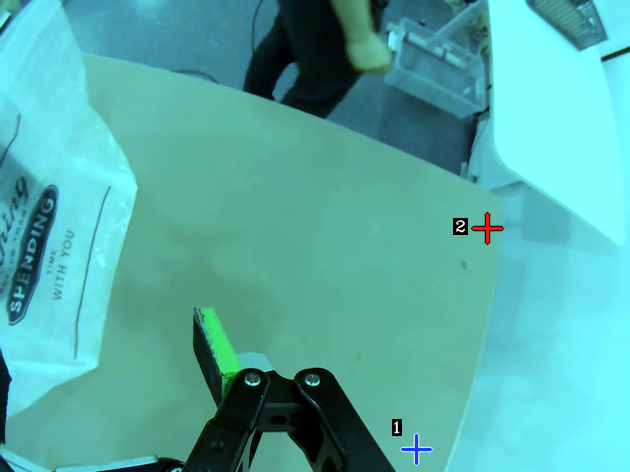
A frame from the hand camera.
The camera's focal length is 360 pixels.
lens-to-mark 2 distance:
432 millimeters
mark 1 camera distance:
413 millimeters
